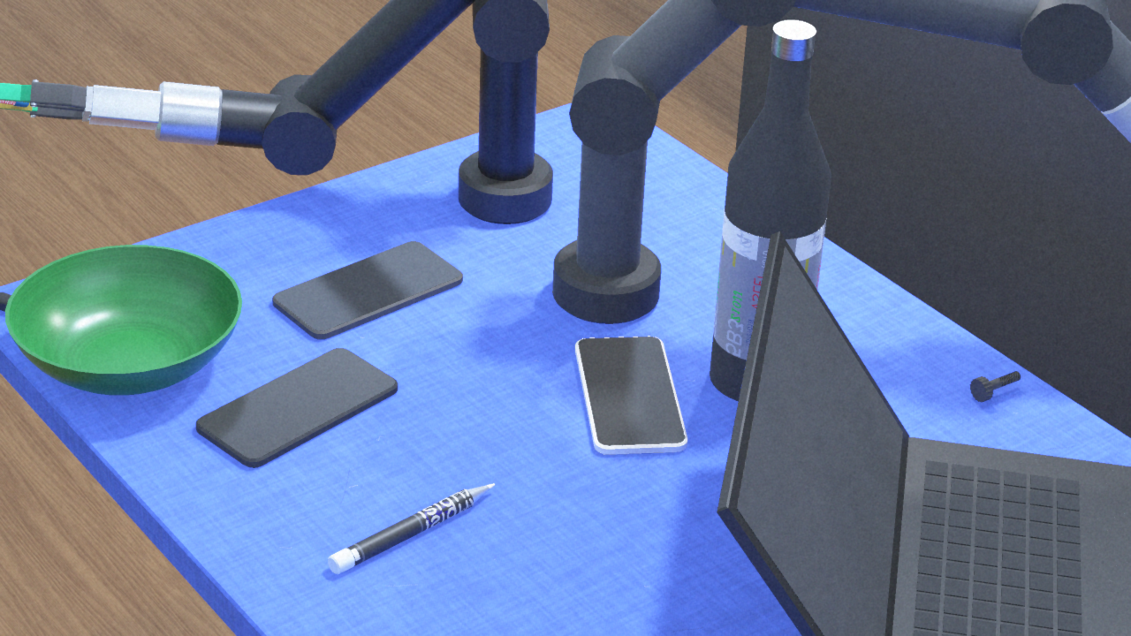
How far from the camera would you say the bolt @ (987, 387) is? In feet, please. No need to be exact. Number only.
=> 6
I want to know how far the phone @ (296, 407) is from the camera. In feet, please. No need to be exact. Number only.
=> 6
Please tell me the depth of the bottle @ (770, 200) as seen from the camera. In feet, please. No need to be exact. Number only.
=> 5
